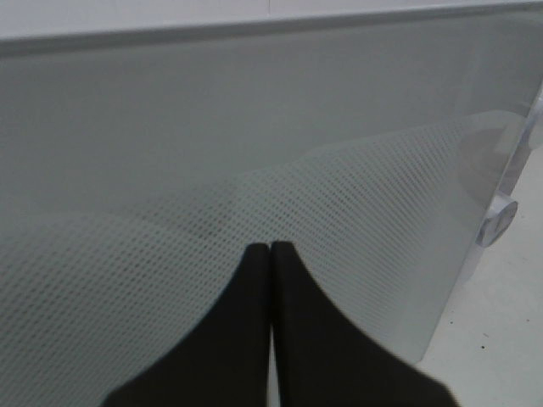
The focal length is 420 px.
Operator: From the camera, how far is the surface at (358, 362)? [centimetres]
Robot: 6.4 centimetres from the camera.
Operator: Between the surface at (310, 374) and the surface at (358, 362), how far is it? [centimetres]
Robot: It's about 0.9 centimetres.
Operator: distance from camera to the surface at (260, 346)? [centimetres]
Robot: The surface at (260, 346) sits about 7.0 centimetres away.
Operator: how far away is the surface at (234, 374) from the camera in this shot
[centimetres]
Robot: That's 6.1 centimetres.
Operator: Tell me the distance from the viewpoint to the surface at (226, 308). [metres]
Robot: Depth: 0.084 metres.
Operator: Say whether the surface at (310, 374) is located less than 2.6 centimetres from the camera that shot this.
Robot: no
